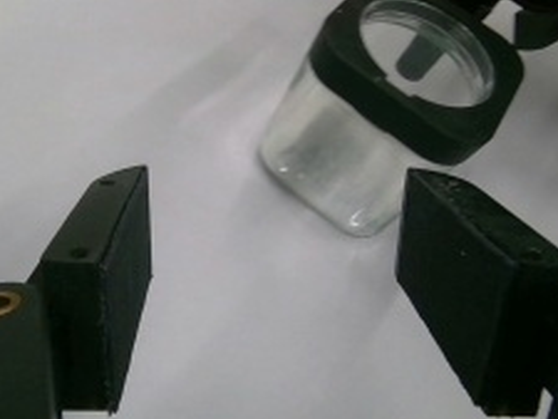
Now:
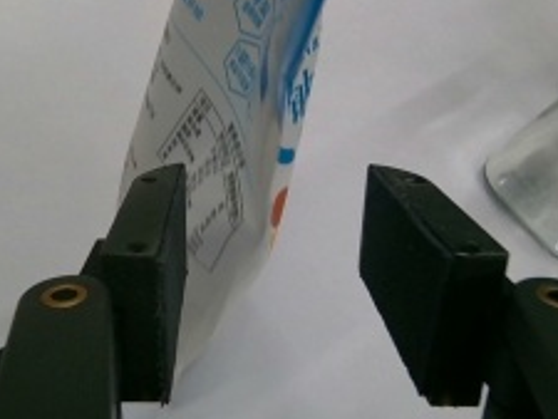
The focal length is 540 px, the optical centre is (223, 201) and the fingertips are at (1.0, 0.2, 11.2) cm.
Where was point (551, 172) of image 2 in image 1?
[336, 137]
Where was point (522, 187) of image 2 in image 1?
[304, 161]
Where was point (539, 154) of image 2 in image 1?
[316, 122]
